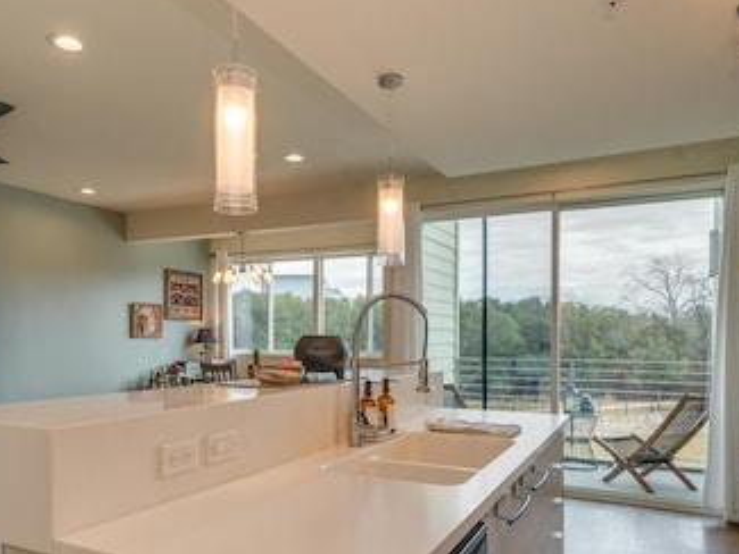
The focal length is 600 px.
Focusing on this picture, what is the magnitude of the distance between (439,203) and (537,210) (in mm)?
799

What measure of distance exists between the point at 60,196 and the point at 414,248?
370 centimetres

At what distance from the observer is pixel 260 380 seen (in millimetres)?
1989

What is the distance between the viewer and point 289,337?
761 centimetres

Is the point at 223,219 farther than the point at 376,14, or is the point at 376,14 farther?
the point at 223,219

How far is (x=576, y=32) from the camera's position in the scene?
260 cm

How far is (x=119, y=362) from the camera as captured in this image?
21.9ft

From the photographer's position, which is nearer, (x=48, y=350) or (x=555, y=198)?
(x=555, y=198)

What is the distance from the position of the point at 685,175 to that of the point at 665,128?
750 mm

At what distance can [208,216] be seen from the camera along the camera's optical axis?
21.0ft

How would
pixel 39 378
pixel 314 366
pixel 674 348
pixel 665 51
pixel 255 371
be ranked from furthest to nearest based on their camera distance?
pixel 39 378 > pixel 674 348 > pixel 665 51 > pixel 314 366 > pixel 255 371

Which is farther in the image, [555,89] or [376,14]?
[555,89]

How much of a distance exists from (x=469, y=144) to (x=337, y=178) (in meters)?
1.83

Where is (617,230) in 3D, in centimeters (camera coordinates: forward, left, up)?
(477, -189, 32)

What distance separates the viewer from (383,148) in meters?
4.66

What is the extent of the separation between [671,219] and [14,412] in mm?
4581

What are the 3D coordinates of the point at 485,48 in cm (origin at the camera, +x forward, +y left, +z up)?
(270, -48, 95)

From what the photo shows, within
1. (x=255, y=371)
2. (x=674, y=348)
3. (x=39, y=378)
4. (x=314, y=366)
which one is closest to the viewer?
(x=255, y=371)

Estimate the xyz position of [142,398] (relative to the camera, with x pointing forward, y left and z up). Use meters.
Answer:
(1.54, 0.61, -0.33)

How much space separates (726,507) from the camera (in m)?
3.99

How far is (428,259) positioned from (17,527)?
448 centimetres

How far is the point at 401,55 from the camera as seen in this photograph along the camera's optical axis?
272 cm

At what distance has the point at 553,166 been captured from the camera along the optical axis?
190 inches
